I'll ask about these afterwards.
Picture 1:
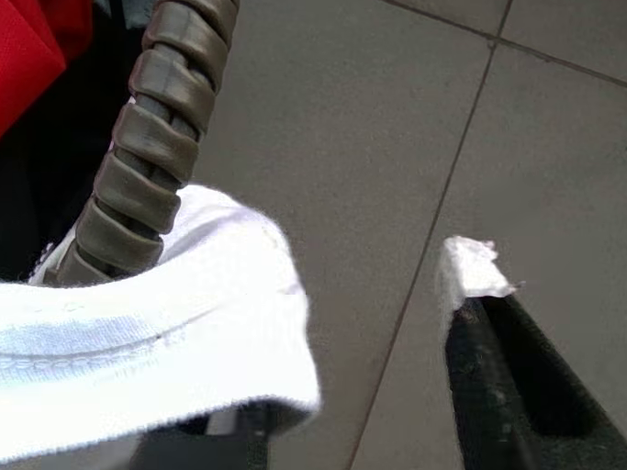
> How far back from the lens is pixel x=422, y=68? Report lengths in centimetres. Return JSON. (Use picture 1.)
{"estimate_cm": 51.9}
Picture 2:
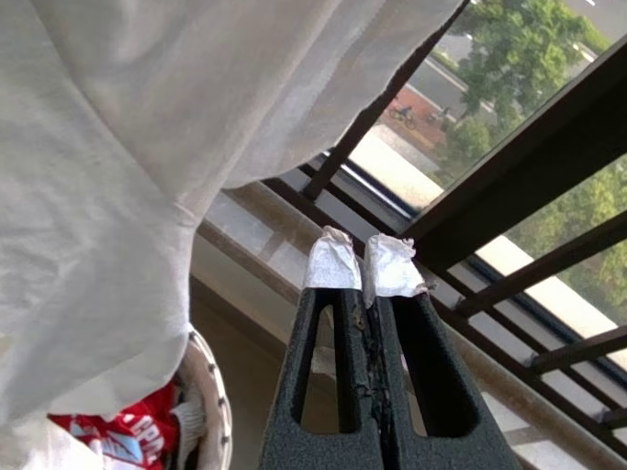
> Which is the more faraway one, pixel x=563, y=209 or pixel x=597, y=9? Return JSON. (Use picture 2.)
{"estimate": "pixel x=563, y=209"}
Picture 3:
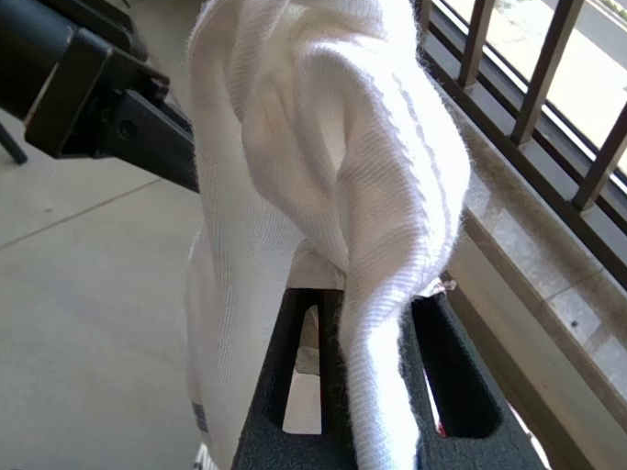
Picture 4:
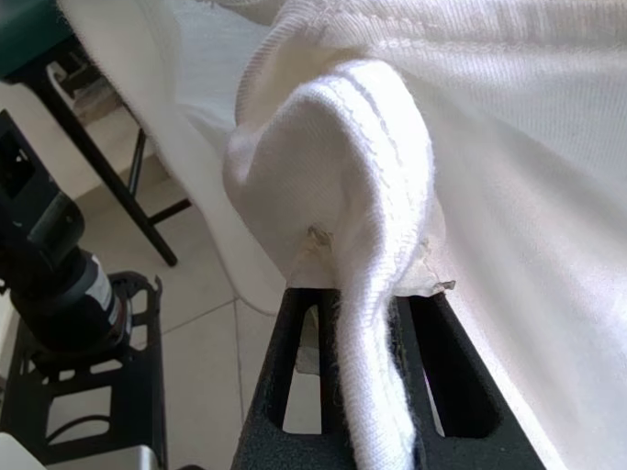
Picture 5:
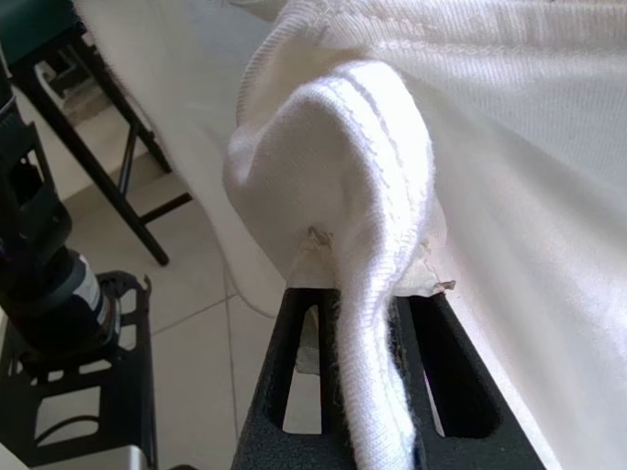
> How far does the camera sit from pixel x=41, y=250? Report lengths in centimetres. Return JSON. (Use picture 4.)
{"estimate_cm": 49.5}
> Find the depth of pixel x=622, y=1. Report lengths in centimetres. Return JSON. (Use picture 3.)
{"estimate_cm": 64.9}
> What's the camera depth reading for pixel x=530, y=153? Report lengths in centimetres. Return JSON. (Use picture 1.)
{"estimate_cm": 55.7}
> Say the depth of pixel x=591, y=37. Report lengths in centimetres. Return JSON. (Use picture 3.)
{"estimate_cm": 70.6}
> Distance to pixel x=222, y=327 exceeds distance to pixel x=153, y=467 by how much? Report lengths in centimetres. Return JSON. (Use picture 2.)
{"estimate_cm": 40.7}
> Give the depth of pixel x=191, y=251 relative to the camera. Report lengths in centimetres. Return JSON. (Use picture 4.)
{"estimate_cm": 145.3}
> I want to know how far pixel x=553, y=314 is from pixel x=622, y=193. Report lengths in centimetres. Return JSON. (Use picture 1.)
{"estimate_cm": 13.5}
